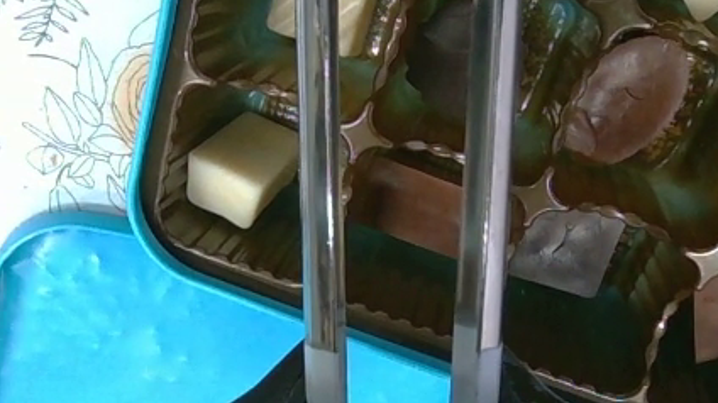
Which way does the lid travel if it's shoved inward, toward the photo's middle, right or left?
right
With col = int(2 * x / width), which index would the lid get, column 1 or column 0?
column 0
